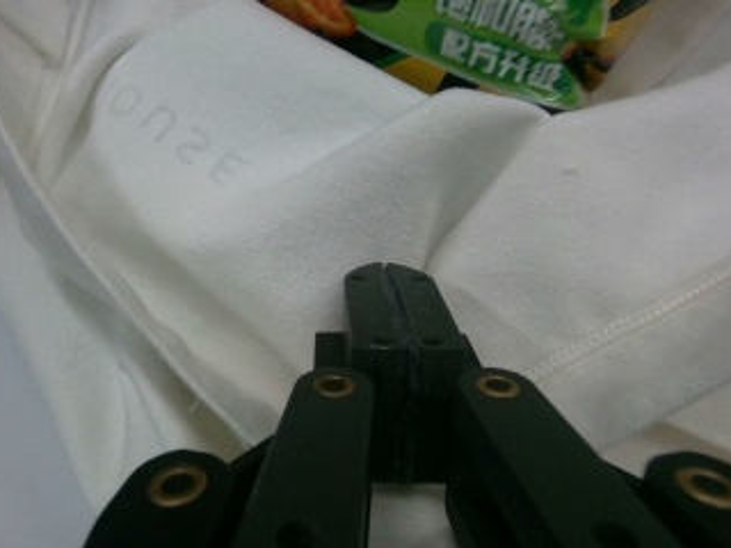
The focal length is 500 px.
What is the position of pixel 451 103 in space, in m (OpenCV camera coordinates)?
(0.016, -0.031, 0.092)

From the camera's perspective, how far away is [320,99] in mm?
98

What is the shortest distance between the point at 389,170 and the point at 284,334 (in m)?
0.036

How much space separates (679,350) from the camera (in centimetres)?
8.8

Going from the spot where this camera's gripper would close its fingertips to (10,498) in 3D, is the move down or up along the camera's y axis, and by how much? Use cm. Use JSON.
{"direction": "down", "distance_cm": 4.9}

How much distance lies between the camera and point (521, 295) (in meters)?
0.092

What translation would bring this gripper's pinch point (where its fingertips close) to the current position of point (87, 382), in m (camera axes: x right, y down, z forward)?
(-0.070, 0.019, 0.002)

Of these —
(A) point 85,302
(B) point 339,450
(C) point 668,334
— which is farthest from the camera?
(A) point 85,302

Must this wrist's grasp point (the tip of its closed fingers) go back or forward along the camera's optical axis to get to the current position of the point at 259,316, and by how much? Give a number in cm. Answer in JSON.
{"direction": "back", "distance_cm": 2.1}

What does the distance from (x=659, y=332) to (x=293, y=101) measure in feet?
0.263

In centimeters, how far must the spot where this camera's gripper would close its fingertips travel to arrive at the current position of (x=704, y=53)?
14.8

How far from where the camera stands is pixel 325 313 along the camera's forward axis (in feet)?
0.305

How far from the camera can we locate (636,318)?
0.286 feet

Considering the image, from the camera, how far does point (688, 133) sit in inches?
3.89

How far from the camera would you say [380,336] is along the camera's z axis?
78 mm

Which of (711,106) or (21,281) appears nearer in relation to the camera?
(711,106)

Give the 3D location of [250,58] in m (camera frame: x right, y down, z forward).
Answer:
(-0.027, -0.051, 0.115)

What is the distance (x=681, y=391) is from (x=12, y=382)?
0.526 ft

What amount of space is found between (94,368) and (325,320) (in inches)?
2.57

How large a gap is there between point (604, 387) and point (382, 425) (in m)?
0.041

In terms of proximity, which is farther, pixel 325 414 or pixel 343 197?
pixel 343 197

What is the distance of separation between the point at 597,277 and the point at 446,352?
3.3 centimetres

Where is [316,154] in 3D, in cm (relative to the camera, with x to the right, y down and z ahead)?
(-1.0, -2.3, 9.6)

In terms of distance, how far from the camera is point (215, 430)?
9.6 cm

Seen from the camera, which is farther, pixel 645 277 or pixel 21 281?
pixel 21 281

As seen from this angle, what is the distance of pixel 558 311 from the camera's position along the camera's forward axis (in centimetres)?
9.0

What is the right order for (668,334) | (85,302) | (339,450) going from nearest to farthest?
(339,450) < (668,334) < (85,302)
